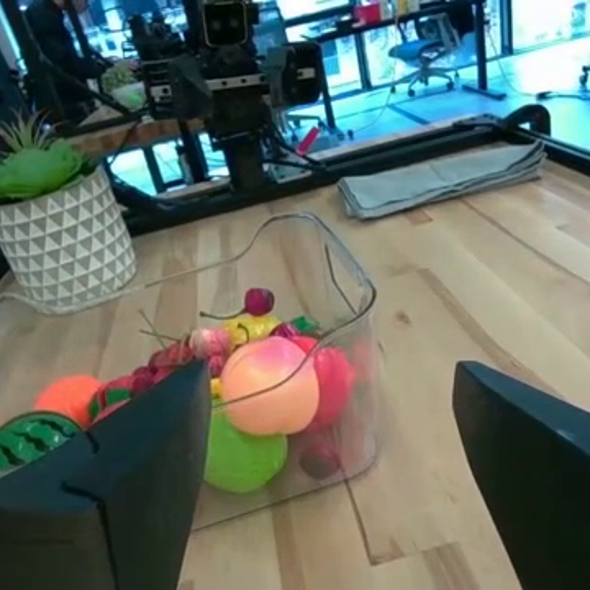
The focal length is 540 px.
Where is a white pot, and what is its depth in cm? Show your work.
Pixel: (63, 236)
Opposite edges: (9, 262), (124, 224)
Apparent size = sqrt((124 - 9)^2 + (262 - 224)^2) = 121 px
Physical size: about 12.4 cm
Distance = focal length * physical size / apparent size = 540 * 12.4 / 121 = 55.3 cm
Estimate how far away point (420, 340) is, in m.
0.403
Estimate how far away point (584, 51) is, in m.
4.562
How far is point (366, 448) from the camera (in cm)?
31.0
